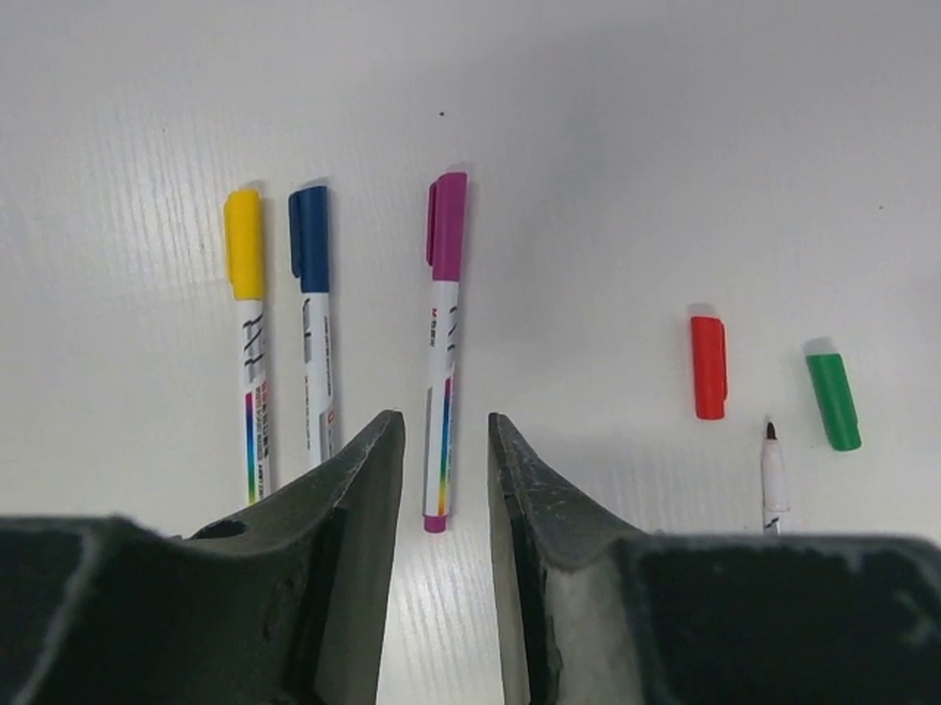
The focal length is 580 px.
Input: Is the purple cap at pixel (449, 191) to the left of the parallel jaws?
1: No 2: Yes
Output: 2: Yes
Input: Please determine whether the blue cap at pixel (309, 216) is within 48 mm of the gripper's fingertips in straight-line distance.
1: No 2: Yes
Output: 1: No
